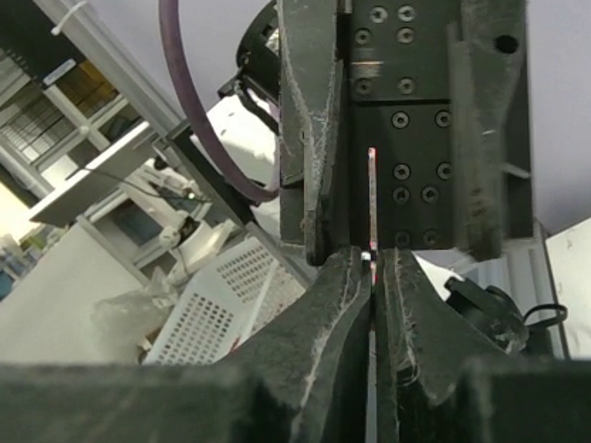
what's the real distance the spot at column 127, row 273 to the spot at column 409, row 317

300.3 centimetres

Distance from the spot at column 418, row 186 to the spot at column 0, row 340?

251.9 centimetres

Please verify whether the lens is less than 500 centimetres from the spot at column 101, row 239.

yep

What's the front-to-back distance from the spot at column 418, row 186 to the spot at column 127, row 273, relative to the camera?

279.6 centimetres

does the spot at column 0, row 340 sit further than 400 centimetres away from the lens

nope

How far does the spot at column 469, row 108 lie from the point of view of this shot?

16.0 centimetres

